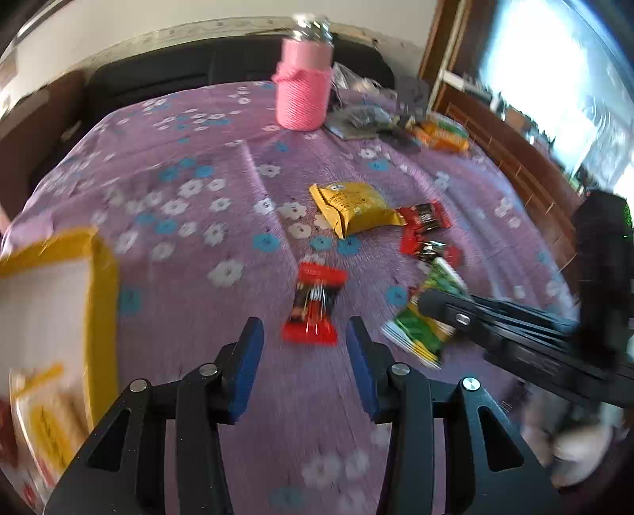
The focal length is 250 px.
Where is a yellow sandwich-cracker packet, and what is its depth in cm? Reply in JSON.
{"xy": [353, 208], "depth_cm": 20.0}
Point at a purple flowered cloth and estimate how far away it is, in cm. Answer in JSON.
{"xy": [192, 183], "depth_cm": 23.2}
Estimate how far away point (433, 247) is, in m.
0.206
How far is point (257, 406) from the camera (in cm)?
13.2
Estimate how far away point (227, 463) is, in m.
0.105
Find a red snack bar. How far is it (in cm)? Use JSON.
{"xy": [320, 283], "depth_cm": 17.1}
